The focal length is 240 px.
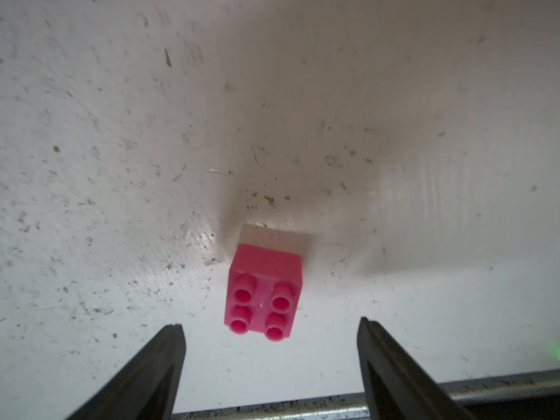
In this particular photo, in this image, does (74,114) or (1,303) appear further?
(1,303)

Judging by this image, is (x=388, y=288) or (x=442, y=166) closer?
(x=442, y=166)

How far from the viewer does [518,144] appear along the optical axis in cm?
10.1

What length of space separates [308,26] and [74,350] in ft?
0.726

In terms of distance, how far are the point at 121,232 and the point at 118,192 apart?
0.069 feet

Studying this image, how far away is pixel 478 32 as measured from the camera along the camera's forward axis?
0.087 metres

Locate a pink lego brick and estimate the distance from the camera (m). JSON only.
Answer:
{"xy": [262, 294], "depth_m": 0.105}

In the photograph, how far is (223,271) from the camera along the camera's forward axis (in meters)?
0.126

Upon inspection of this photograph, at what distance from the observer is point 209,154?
0.340 feet

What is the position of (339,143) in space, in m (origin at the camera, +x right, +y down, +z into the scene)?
(0.025, -0.026, 0.102)

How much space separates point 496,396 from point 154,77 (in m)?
0.244

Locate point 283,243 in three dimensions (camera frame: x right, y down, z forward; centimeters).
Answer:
(0.1, 1.5, 11.9)

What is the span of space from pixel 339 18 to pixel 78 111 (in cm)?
11.3

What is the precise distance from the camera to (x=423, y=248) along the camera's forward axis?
0.119 meters

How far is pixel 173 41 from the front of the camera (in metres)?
0.088

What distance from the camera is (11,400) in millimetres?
172

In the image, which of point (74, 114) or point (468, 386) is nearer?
point (74, 114)

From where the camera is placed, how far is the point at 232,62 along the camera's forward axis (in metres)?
0.091
